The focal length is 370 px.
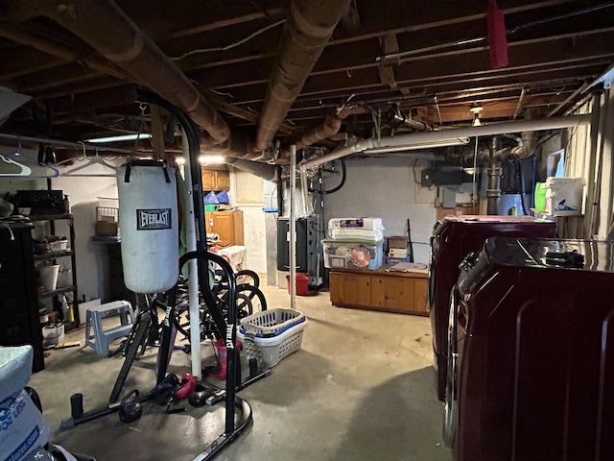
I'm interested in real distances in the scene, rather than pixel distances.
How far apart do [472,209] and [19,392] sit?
17.8 feet

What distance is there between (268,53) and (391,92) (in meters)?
1.27

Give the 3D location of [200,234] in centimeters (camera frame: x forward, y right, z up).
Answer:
(256, -73, -3)

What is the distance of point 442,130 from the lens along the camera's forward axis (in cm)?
334

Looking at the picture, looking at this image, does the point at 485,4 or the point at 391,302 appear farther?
the point at 391,302

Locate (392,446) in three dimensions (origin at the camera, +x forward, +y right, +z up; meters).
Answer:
(2.26, 0.52, -1.30)

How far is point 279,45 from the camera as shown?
1612 mm

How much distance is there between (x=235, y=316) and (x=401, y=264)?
3.30 m

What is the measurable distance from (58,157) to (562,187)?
192 inches

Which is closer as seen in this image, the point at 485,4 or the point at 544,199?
the point at 485,4

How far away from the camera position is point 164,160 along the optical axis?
2.44m

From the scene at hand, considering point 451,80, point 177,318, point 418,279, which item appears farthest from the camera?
point 418,279

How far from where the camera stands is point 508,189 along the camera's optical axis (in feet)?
16.8

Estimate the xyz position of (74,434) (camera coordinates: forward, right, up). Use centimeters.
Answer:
(238, -148, -130)

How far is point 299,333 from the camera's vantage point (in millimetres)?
3553

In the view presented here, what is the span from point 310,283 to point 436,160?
260cm

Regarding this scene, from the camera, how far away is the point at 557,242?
61.5 inches

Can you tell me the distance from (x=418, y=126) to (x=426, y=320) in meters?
2.30

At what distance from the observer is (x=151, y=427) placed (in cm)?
244

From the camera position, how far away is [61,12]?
3.55ft

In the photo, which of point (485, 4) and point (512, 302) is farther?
point (485, 4)

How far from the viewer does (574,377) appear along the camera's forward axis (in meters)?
1.01

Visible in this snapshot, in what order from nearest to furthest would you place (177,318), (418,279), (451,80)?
(451,80)
(177,318)
(418,279)
